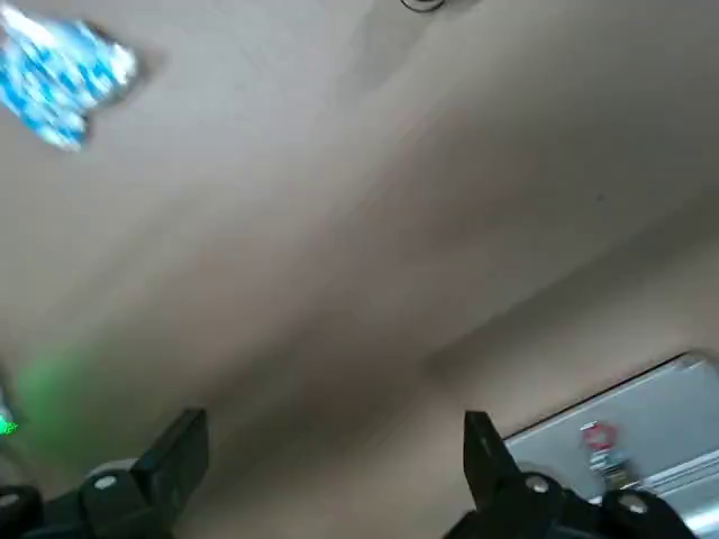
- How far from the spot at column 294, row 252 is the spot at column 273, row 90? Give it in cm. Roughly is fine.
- 15 cm.
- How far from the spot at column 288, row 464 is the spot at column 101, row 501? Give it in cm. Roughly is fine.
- 51 cm.
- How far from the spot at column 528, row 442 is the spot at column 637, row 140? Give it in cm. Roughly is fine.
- 32 cm.
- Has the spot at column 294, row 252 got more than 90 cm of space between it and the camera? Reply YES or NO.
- NO.
